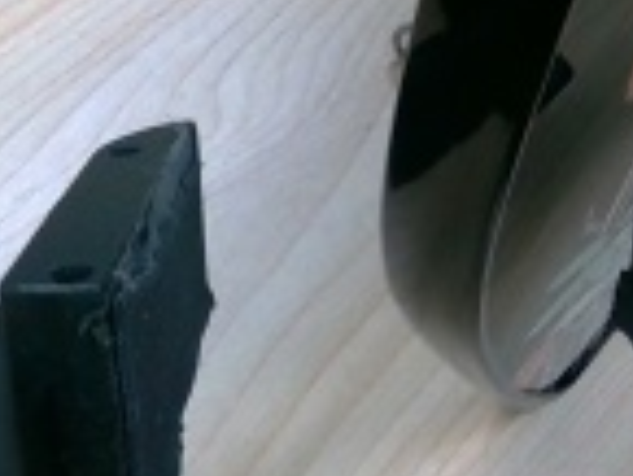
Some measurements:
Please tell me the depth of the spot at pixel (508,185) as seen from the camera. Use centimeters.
8.3
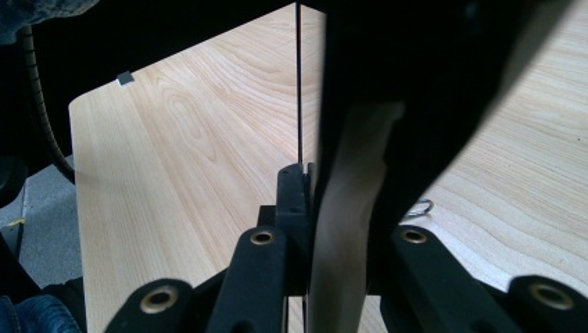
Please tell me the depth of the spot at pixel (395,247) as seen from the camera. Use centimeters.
6.9
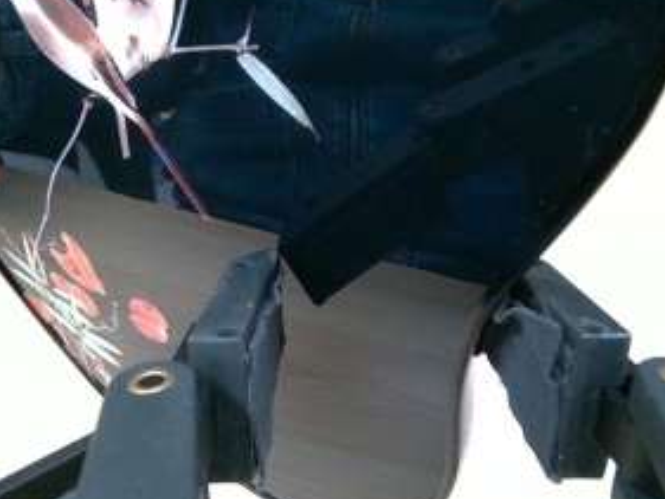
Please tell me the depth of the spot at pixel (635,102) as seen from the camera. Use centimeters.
6.6
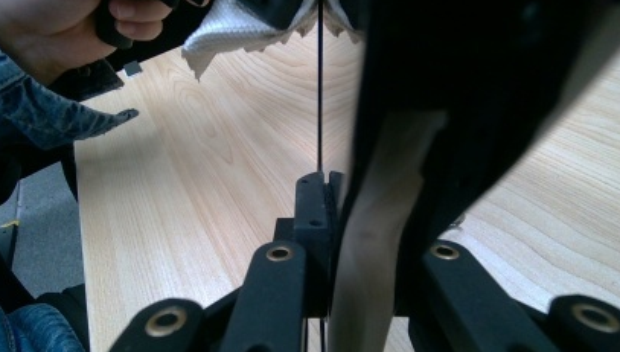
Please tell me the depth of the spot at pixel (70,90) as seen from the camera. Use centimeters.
25.0
